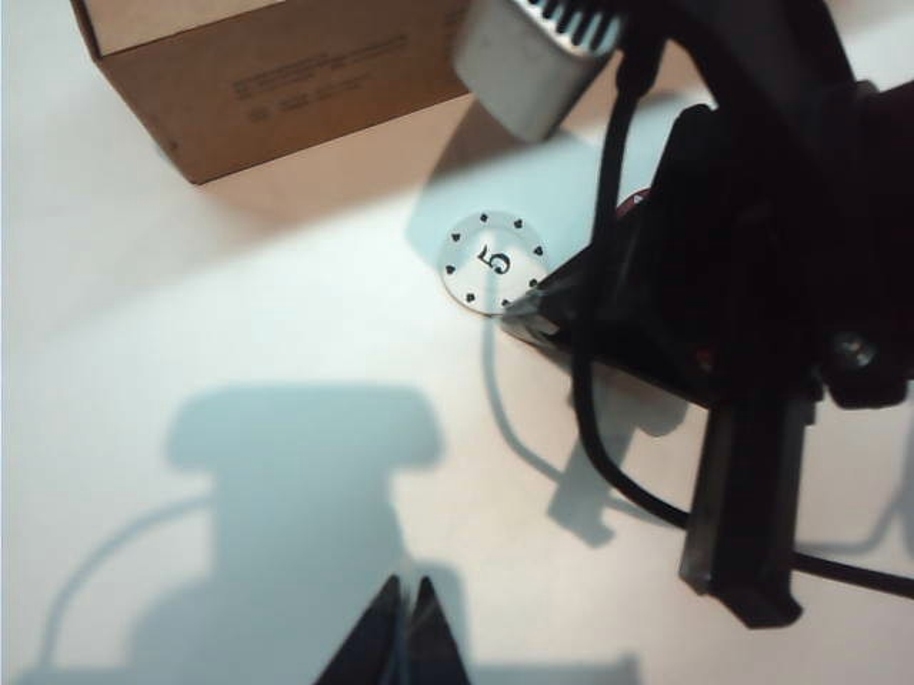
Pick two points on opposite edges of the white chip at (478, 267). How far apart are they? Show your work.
Real span ~ 3.8 cm
Edges: (448, 291), (531, 228)
Span in pixels = sqrt((531 - 448)**2 + (291 - 228)**2) = 104 px
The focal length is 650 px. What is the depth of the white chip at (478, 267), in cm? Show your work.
Depth = focal length * real span / span in pixels = 650 * 3.8 / 104 = 23.8 cm
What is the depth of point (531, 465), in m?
0.219
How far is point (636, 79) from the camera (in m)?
0.124
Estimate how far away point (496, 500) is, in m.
0.216
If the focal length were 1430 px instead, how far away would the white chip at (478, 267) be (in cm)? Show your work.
Depth = focal length * real span / span in pixels = 1430 * 3.8 / 104 = 52.2 cm
